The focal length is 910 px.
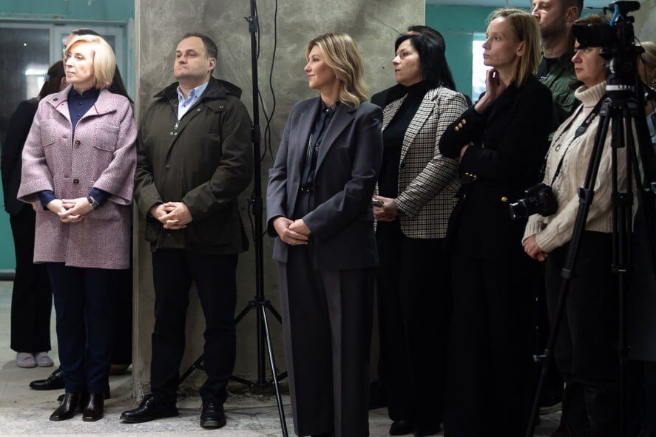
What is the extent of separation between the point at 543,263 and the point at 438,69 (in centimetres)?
77

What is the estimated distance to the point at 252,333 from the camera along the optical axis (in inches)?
147

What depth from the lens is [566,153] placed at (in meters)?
2.48

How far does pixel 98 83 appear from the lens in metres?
3.50

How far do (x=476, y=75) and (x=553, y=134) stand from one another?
6821mm

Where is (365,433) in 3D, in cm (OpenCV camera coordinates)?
(12, 67, 284)

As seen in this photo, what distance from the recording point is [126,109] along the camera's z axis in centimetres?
349

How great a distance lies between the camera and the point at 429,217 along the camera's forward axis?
3.02m

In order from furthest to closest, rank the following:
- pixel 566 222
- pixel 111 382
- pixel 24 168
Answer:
pixel 111 382, pixel 24 168, pixel 566 222

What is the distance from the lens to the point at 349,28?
3.77m

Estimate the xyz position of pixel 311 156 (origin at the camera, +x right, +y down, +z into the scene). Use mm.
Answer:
(-52, -197, 2884)

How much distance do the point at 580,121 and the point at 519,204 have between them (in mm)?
304

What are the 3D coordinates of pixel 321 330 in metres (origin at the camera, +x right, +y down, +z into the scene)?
(-0.02, 0.35, 2.83)

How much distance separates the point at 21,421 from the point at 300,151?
57.9 inches

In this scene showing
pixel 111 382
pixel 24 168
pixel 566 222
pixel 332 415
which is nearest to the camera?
pixel 566 222

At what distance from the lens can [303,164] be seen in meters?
2.89

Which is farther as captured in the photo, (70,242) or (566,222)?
(70,242)

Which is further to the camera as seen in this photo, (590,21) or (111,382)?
(111,382)

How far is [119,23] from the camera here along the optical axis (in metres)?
8.22

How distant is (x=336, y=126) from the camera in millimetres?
2869

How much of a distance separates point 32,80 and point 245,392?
537cm

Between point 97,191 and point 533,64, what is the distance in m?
1.61

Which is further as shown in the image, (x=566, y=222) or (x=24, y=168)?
(x=24, y=168)
